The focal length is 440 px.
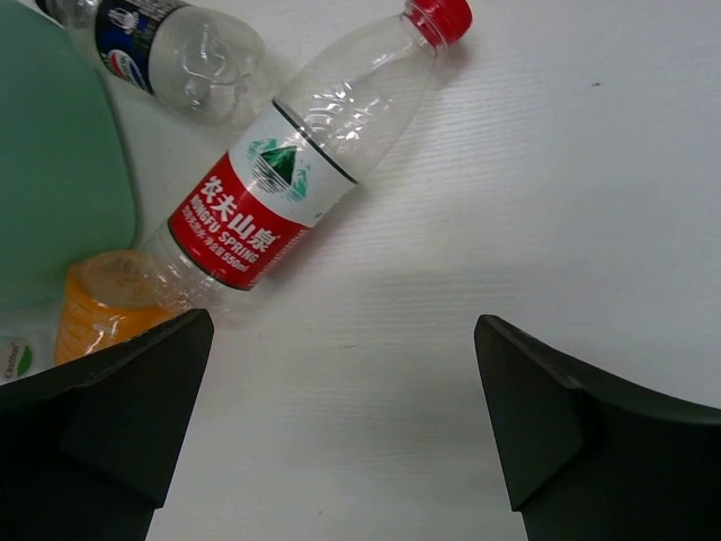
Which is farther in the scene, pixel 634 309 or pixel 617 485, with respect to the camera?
pixel 634 309

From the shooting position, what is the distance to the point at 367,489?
0.960 ft

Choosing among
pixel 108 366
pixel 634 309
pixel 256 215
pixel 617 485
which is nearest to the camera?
pixel 617 485

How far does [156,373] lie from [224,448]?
22.6 centimetres

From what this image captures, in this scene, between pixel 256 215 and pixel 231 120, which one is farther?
pixel 231 120

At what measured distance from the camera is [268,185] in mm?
223

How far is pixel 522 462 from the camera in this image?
0.108m

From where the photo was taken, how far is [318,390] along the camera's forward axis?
29.3 centimetres

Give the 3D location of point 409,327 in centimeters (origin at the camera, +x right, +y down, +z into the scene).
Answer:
(3.0, 3.1, 27.6)

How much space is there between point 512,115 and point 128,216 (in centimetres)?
24.8

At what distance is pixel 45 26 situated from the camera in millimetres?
259

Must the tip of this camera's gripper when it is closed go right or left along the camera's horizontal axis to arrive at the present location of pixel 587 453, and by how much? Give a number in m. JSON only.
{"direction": "right", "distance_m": 0.046}

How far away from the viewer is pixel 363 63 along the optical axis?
22.6cm

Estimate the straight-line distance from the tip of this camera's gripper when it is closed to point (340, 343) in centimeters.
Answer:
14.0

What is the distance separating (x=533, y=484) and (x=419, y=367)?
0.582 feet

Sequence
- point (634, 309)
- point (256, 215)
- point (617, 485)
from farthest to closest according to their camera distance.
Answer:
point (634, 309) → point (256, 215) → point (617, 485)

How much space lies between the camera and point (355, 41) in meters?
0.230

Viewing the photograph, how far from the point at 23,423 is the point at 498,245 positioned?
9.37 inches

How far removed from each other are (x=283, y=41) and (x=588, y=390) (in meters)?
0.273

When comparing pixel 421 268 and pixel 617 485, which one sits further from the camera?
pixel 421 268

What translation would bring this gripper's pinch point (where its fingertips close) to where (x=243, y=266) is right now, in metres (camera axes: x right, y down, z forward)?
(-0.057, -0.022, 0.091)

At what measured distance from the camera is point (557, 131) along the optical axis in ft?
0.815

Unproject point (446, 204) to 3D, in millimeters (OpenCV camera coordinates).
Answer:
(51, -44, 265)

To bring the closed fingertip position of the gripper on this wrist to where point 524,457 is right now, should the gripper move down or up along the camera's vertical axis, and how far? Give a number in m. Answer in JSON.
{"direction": "down", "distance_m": 0.027}

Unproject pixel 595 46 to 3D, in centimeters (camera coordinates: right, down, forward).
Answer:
(12.9, -12.7, 24.0)

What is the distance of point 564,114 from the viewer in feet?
0.809

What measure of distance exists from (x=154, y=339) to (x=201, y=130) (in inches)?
8.55
